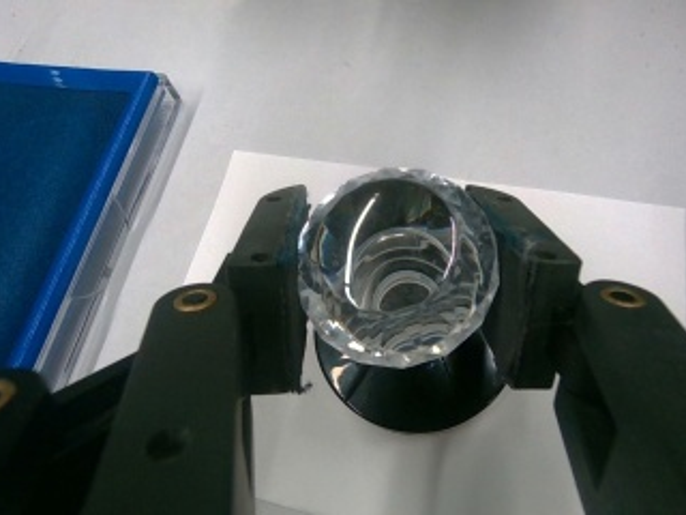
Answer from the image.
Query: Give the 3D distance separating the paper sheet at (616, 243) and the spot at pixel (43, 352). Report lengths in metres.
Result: I get 0.171 metres.
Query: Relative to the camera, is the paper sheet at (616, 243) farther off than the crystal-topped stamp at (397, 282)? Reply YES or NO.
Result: YES.
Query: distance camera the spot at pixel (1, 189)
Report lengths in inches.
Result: 6.4 inches or so.
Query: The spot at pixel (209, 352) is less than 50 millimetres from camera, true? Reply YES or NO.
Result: NO.
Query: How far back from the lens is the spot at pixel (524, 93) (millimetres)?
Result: 158 millimetres from the camera.
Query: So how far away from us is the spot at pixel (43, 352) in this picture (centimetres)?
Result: I'd estimate 13.9 centimetres.
